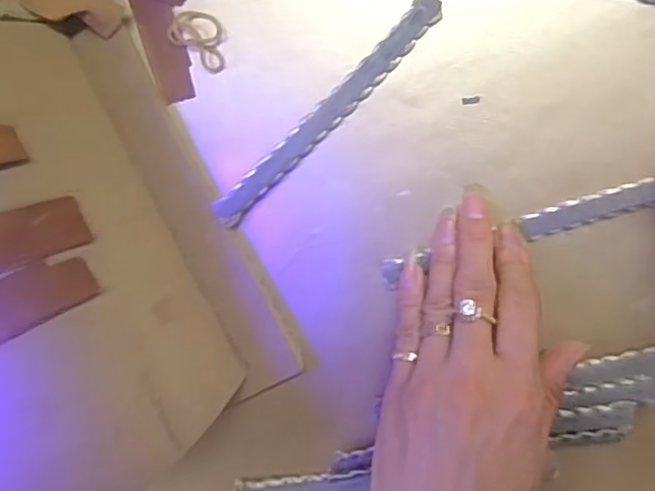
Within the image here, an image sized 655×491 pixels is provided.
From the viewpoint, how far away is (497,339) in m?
0.261

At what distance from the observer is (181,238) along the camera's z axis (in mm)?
299

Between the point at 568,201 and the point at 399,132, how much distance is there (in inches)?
3.29

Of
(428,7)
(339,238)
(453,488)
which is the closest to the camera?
(453,488)

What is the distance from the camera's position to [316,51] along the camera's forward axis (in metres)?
0.287

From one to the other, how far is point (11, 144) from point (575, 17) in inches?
9.41

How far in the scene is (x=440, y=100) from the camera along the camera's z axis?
284 mm

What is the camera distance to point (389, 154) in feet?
0.954

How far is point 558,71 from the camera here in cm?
27.4

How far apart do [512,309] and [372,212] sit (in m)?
0.078

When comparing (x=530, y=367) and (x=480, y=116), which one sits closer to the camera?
(x=530, y=367)

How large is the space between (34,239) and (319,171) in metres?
0.124

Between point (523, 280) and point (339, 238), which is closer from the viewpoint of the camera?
point (523, 280)

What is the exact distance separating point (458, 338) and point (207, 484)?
16.1 cm

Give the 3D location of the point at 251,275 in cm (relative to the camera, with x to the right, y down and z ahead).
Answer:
(-3.6, 1.3, 30.5)

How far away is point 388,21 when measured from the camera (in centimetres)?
28.0

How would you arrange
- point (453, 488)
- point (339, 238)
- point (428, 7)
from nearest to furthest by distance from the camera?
point (453, 488) < point (428, 7) < point (339, 238)

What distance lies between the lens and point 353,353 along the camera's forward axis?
313mm

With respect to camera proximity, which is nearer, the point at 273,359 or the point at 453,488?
the point at 453,488

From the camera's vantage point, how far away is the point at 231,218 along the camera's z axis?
0.297 metres

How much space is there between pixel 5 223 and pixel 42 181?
0.94 inches

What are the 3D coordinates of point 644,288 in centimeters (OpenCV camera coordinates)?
(14.6, 1.9, 28.9)

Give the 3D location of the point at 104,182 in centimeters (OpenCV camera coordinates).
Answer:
(-9.5, -2.7, 26.8)
